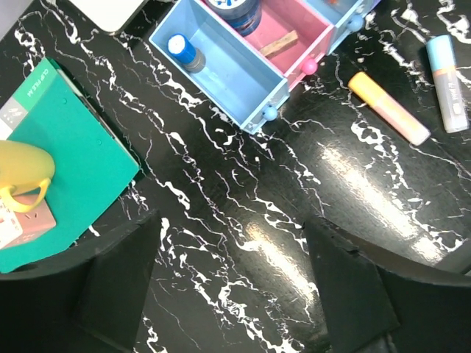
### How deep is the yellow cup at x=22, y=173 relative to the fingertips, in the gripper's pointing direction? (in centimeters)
17cm

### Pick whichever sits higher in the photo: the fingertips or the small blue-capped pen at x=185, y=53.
the small blue-capped pen at x=185, y=53

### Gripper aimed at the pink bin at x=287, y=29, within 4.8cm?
no

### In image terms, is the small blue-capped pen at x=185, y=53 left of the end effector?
yes

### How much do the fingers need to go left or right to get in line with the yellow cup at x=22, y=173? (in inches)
left: 11in

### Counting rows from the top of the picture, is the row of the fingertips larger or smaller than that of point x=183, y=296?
smaller

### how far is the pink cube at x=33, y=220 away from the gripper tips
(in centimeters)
40cm

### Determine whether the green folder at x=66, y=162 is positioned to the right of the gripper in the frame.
no

